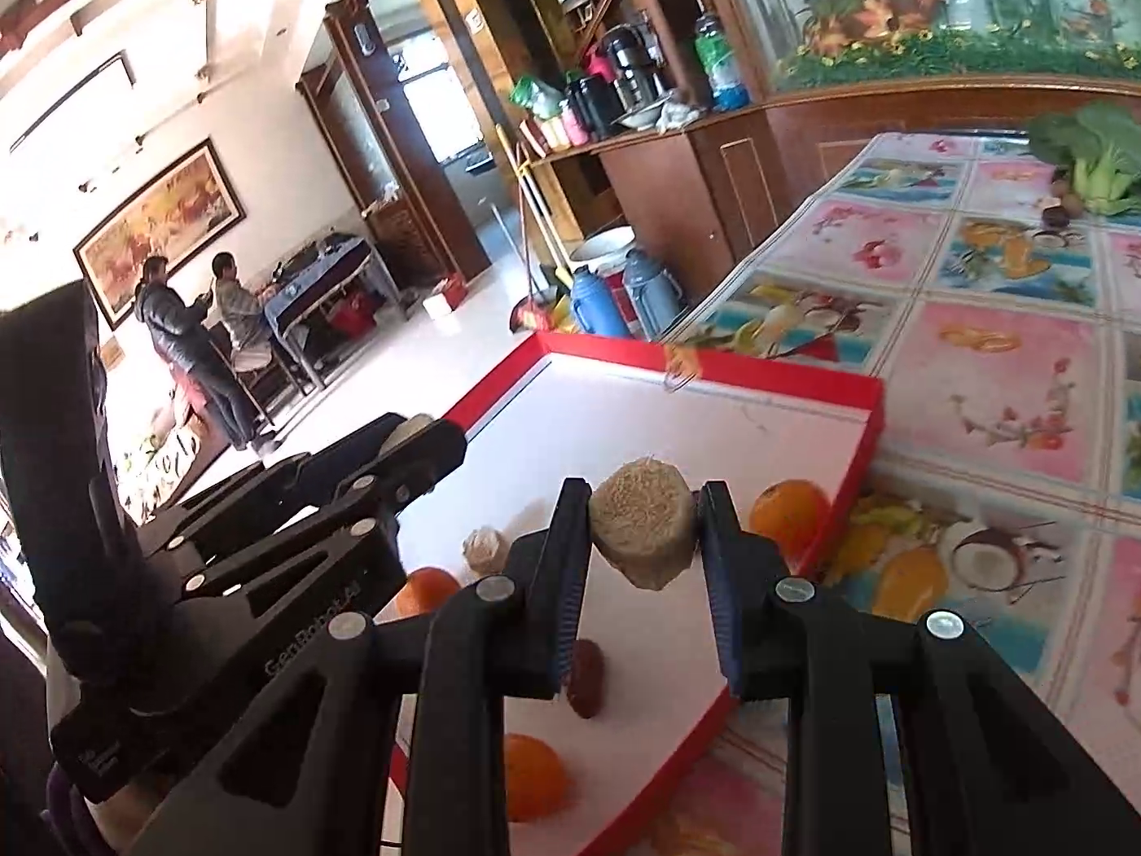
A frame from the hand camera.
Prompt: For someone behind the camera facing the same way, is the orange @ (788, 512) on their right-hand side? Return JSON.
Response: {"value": "yes"}

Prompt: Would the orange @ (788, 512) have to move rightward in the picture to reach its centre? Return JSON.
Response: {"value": "no"}

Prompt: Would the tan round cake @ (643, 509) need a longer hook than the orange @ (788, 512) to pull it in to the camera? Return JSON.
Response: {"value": "no"}

